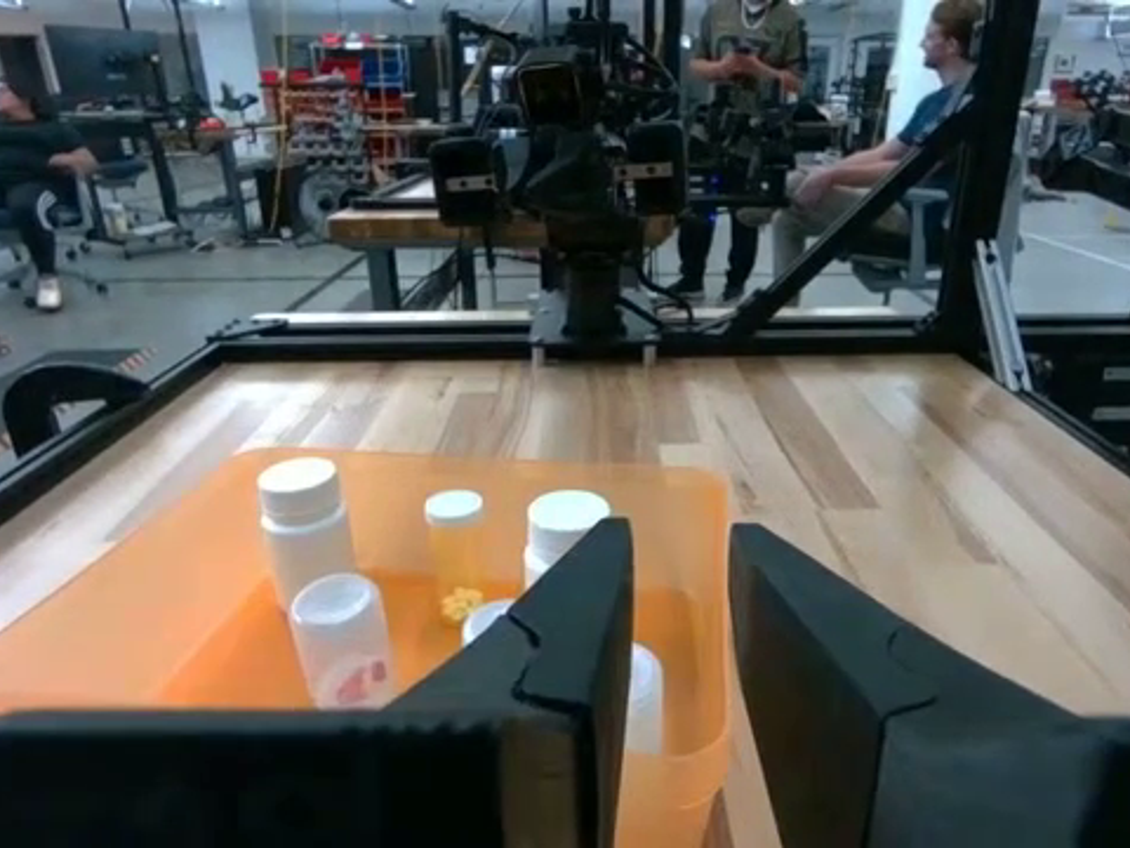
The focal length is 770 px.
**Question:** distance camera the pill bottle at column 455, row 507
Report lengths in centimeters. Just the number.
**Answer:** 35.8

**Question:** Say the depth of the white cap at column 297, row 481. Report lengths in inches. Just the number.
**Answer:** 14.3

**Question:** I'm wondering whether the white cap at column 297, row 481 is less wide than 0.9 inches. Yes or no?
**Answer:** No.

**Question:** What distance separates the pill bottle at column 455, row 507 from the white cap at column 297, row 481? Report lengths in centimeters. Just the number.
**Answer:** 7.8

